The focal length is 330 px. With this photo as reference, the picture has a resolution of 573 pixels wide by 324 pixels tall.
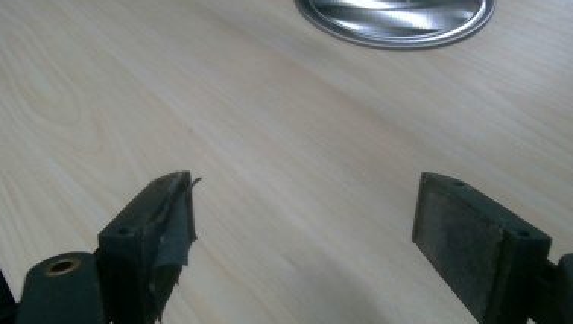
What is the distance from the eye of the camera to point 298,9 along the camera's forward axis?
0.250 m

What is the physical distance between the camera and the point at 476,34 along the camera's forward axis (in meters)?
0.230

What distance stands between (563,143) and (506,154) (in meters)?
0.031

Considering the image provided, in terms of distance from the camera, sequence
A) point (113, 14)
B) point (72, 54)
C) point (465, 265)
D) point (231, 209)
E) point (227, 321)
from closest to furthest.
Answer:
1. point (465, 265)
2. point (227, 321)
3. point (231, 209)
4. point (72, 54)
5. point (113, 14)

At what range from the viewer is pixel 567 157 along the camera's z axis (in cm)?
17.2

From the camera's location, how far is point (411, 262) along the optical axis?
5.61 inches

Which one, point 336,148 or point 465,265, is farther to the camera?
point 336,148

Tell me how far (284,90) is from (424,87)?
3.29 inches

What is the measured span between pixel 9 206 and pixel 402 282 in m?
0.192

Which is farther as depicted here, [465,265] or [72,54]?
[72,54]

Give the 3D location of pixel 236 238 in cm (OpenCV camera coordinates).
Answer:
(-2.3, 3.5, 15.0)

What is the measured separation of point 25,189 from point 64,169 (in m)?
0.021

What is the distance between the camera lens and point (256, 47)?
0.226 m

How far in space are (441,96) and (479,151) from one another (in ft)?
0.133

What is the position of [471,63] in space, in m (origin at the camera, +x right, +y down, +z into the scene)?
(0.116, -0.062, 0.213)

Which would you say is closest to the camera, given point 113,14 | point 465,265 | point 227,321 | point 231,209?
point 465,265

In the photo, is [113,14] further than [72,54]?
Yes

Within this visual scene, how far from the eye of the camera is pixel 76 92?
206mm

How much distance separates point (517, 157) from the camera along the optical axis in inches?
6.78

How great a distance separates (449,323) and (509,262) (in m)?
0.077

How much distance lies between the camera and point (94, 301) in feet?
0.171

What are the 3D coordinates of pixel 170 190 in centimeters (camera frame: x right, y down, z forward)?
(-3.0, 0.7, 8.3)

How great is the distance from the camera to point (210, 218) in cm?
15.5
